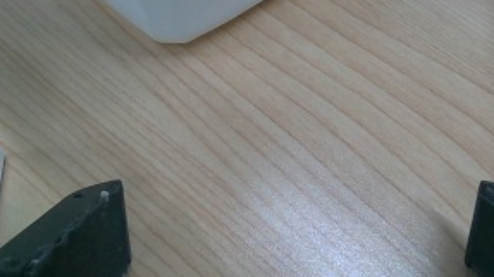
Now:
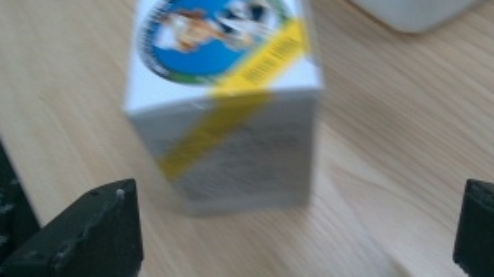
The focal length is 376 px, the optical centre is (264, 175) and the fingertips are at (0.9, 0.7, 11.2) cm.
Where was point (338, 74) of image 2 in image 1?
[76, 106]
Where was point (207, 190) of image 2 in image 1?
out of view
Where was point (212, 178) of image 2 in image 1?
out of view
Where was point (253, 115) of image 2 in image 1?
out of view
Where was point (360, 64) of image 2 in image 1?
[110, 89]
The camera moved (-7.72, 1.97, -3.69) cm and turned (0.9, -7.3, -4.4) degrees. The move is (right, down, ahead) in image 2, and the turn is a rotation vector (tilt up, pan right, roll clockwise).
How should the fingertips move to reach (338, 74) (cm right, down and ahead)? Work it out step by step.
Match in image 1: (76, 106)
Lens distortion: small
Corrected for the turn = (76, 106) rotated by (-0.9, 7.3, 4.4) degrees = (138, 104)
Disparity in x = 138 - 338 = -200 px
Pixels from centre = 138 - 264 = -126 px
Depth = (focal length * move right - pixels from centre * move ahead) / disparity = (376 * (-7.72) - (-126) * (-3.69)) / (-200) = (-2902.72 - 464.94) / (-200) = -3367.66 / (-200) = 16.8 cm
Right of the camera = (x - centre x) * depth / focal length = (338 - 264) * 16.8 / 376 = 3.3 cm
Down from the camera = (y - centre y) * depth / focal length = (74 - 175) * 16.8 / 376 = -4.5 cm
From the fingertips = (right, down, depth) - fingertips = (3.3, -4.5, 16.8) - (0.9, 0.7, 11.2) = (2.4, -5.2, 5.6) cm
Would closing now pinch that exact spot? no
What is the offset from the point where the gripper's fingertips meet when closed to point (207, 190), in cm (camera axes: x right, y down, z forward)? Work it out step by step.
Match in image 1: out of view, so can't triangulate
Depth by eye ≈ 12.5 cm
Right of the camera = (x - centre x) * depth / focal length = (207 - 264) * 12.5 / 376 = -1.9 cm
Down from the camera = (y - centre y) * depth / focal length = (190 - 175) * 12.5 / 376 = 0.5 cm
From the fingertips = (right, down, depth) - fingertips = (-1.9, 0.5, 12.5) - (0.9, 0.7, 11.2) = (-2.8, -0.2, 1.3) cm
Would closing now pinch that exact spot? maybe
